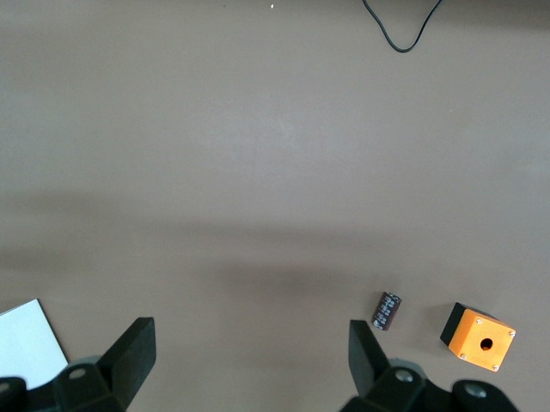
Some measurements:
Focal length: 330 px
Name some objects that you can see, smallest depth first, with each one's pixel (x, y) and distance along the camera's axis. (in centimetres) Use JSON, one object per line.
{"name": "orange and black box", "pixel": [477, 337], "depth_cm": 54.5}
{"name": "white rectangular board", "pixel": [30, 350], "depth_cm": 55.3}
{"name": "black cylindrical capacitor", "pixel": [388, 305], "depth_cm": 57.6}

